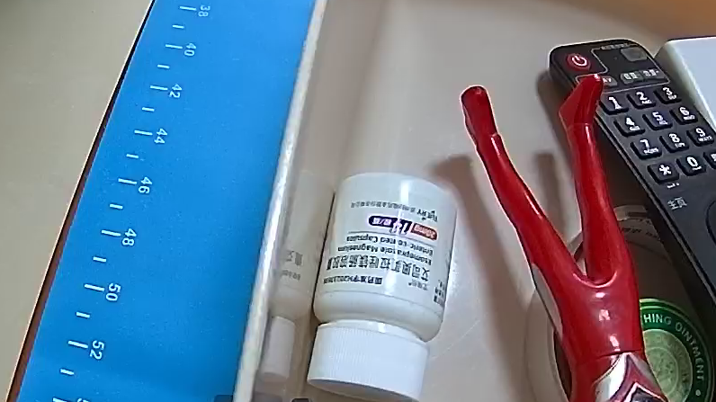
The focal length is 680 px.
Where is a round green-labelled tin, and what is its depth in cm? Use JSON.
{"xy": [670, 358], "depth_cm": 18.7}
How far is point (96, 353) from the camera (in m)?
0.214
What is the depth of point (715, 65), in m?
0.223
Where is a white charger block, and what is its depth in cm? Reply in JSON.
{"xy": [715, 88], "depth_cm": 22.0}
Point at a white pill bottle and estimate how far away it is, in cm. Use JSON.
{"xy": [382, 277], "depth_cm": 18.4}
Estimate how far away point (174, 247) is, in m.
0.226
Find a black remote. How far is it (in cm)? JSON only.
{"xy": [706, 232], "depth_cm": 18.1}
